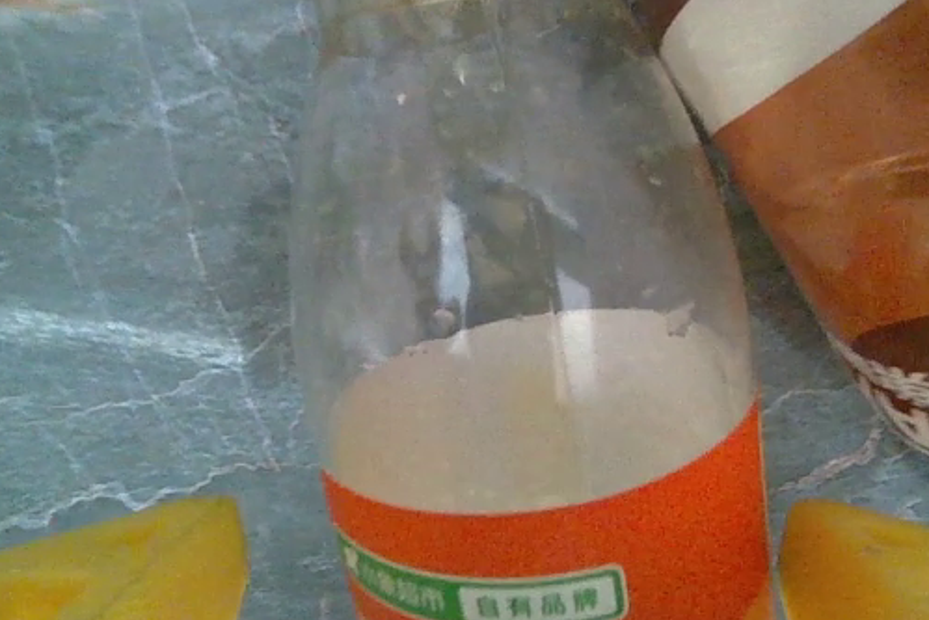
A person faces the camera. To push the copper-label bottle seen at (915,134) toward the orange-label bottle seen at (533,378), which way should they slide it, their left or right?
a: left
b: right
b

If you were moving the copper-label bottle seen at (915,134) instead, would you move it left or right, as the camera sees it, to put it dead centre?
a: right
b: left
b

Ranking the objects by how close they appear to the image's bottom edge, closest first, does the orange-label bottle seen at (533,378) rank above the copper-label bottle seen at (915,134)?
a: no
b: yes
b

